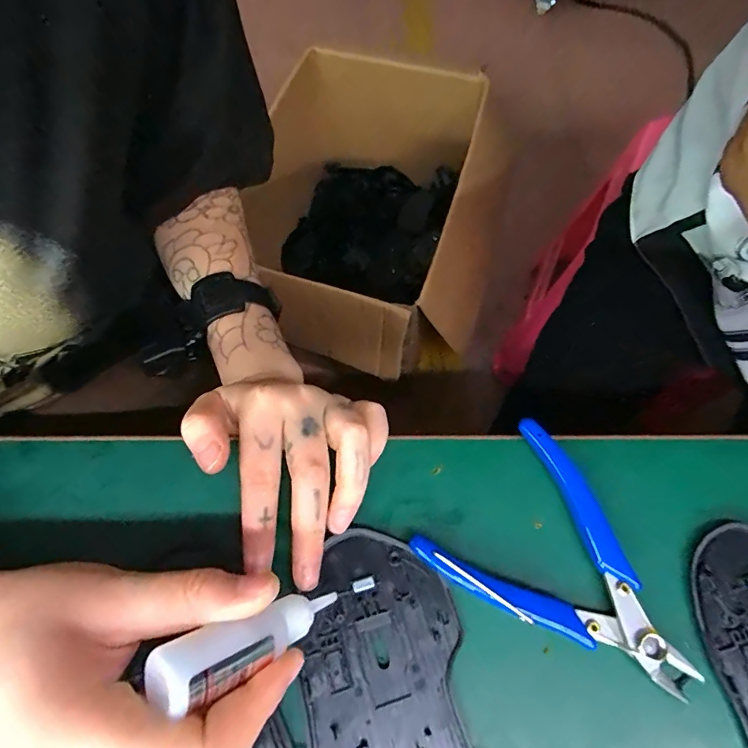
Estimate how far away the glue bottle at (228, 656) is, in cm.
16.3
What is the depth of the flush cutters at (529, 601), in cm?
20.8
